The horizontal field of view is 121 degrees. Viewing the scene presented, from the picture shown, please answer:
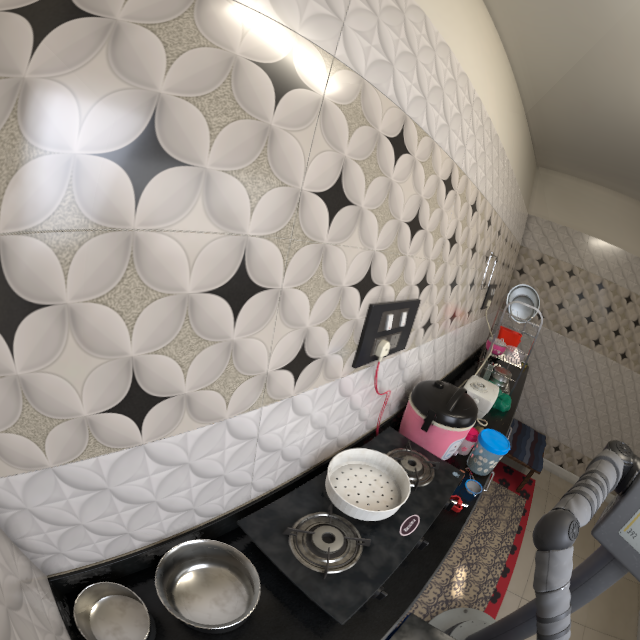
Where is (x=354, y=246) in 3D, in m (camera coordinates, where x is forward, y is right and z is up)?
(0.542, 0.063, 0.135)

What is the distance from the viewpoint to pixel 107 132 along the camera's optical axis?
0.200 metres

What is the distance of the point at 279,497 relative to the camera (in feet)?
2.295

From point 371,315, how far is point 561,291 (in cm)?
237.5

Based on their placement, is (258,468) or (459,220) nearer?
(258,468)

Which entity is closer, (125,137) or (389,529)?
(125,137)

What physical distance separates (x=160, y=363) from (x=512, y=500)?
8.548 feet

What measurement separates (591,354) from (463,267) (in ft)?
6.485

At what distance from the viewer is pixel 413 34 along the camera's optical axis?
408mm

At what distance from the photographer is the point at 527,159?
1.571 metres

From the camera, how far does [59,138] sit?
167 mm

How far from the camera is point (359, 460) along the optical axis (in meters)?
0.767

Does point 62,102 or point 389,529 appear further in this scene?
point 389,529

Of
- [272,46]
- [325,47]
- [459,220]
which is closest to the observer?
[272,46]

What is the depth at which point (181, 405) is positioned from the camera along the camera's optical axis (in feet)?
1.295

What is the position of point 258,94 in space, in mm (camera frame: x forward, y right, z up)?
(292, -75, 276)

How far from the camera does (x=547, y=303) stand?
209.7 centimetres

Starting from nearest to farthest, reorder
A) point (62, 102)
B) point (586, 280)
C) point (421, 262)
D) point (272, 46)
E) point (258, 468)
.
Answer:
point (62, 102) < point (272, 46) < point (258, 468) < point (421, 262) < point (586, 280)

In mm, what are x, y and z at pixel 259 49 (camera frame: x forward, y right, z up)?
(259, -74, 331)

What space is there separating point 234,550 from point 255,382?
361mm

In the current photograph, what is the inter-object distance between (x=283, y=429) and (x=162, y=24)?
69.5 cm

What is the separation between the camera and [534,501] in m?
1.723

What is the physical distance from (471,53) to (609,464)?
1.223 m
